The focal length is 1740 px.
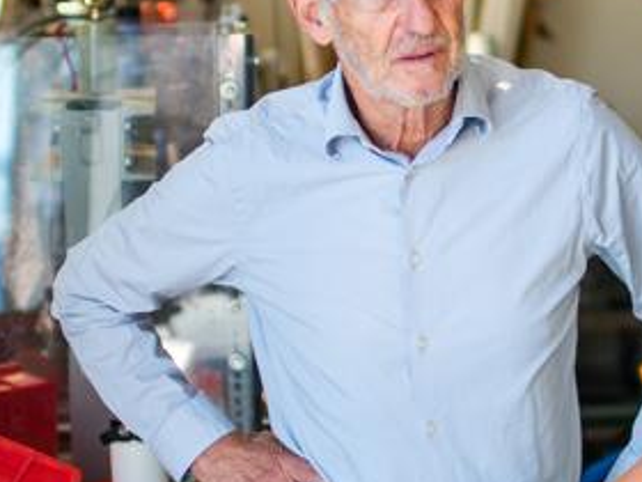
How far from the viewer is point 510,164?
1.98m

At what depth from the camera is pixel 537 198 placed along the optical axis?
6.48ft

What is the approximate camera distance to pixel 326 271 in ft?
6.54

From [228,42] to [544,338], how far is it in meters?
1.05

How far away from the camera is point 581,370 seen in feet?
17.8

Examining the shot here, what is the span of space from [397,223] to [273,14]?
3.87m

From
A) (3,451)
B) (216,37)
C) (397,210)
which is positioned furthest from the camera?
(216,37)

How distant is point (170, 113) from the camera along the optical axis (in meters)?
2.87

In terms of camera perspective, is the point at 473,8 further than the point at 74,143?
Yes

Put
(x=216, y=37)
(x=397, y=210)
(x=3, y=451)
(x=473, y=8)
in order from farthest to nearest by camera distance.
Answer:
(x=473, y=8) → (x=216, y=37) → (x=3, y=451) → (x=397, y=210)

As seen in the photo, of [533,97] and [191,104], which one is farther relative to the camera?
[191,104]

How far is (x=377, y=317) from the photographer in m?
1.96

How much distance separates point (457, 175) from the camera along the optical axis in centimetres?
197

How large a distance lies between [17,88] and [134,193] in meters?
0.48

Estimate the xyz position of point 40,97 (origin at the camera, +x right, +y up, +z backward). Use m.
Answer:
(-0.48, 0.25, -3.06)

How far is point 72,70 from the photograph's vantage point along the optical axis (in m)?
3.00

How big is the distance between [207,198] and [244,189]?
0.05 metres

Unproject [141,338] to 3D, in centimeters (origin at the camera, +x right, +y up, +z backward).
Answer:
(-23, -12, -221)

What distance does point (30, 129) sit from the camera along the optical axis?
307cm

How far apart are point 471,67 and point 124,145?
854mm

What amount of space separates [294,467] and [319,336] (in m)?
0.16

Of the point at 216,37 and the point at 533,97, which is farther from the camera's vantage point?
the point at 216,37

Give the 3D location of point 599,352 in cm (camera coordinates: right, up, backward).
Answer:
(88, -35, -544)
